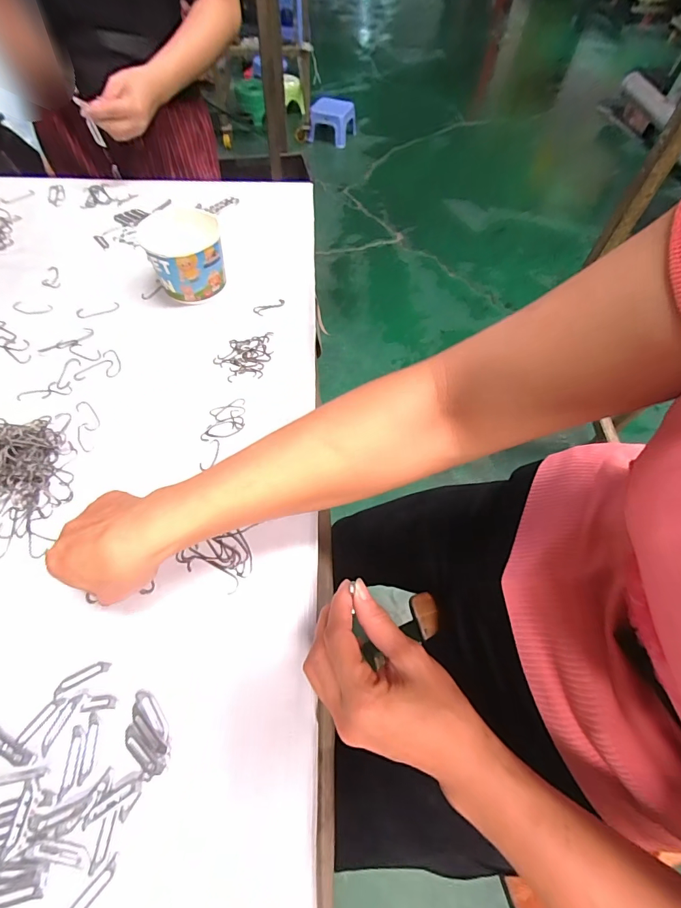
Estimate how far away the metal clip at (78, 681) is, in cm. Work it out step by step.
Edges: (53, 694), (110, 663)
True size ≈ 4.7 cm
Size in the image = √((110 − 53)² + (694 − 663)²) = 65 px
Focal length ≈ 400 px
Depth = focal length × true size / size in the image = 400 × 4.7 / 65 = 28.9 cm
